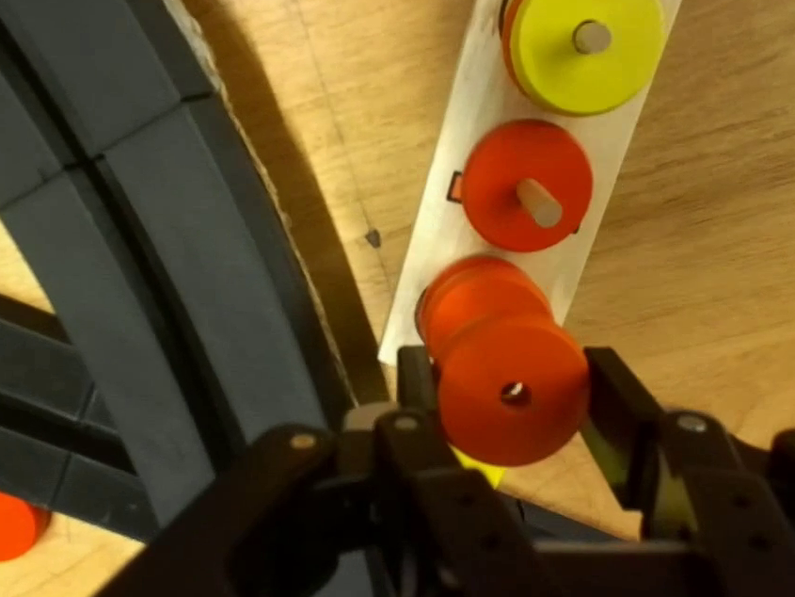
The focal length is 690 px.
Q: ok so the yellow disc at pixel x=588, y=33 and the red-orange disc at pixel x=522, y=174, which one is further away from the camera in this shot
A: I'd go with the red-orange disc.
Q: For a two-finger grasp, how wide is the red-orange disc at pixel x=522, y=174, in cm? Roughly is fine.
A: 4 centimeters or so.
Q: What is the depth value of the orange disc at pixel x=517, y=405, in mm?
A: It's 161 millimeters away.
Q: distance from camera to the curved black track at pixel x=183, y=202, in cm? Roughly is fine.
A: 17 centimeters or so.
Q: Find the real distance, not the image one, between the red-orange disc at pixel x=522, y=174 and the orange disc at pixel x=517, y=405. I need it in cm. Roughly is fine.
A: That's roughly 7 centimeters.
